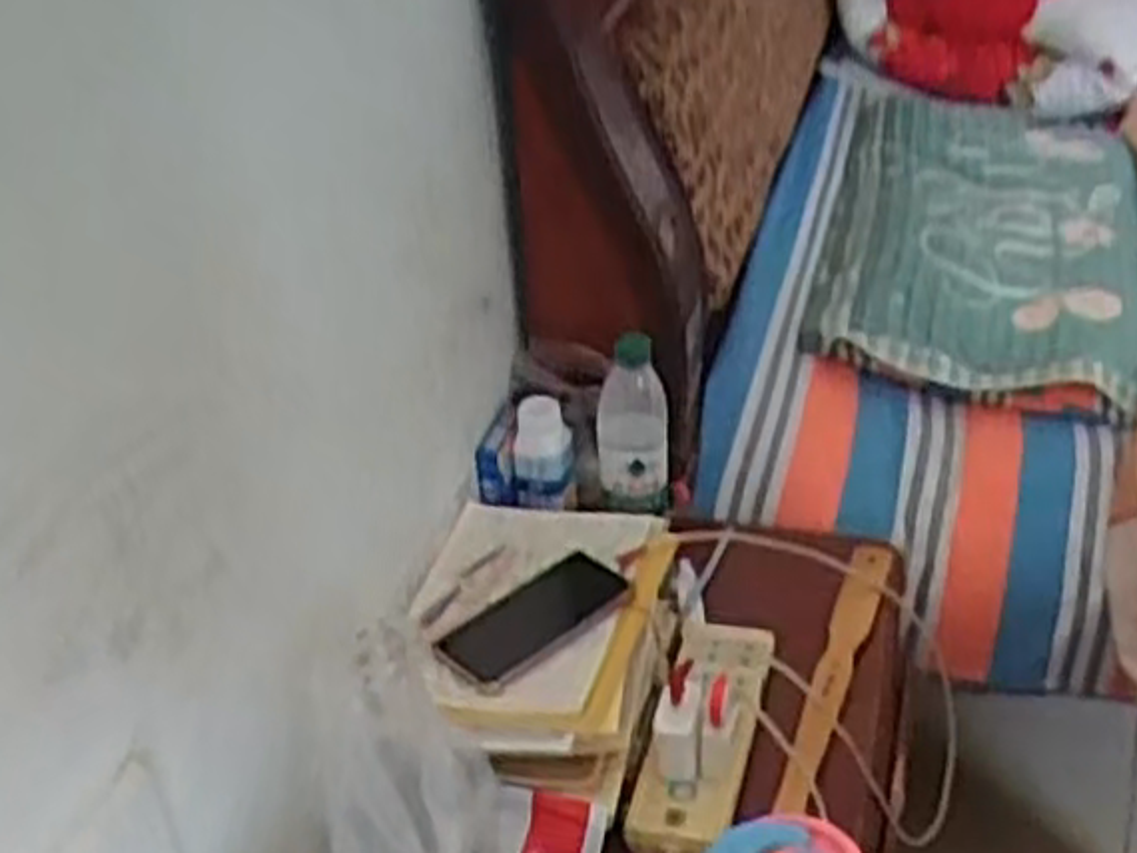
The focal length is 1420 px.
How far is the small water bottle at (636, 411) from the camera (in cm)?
129.9
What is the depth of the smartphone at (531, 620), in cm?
114.6
